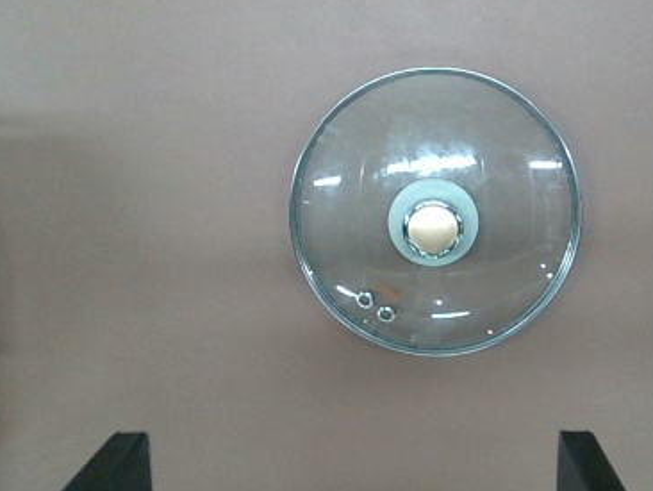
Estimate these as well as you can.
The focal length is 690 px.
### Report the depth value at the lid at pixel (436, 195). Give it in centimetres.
~56.3 cm

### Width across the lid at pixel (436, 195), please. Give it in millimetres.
~240 mm

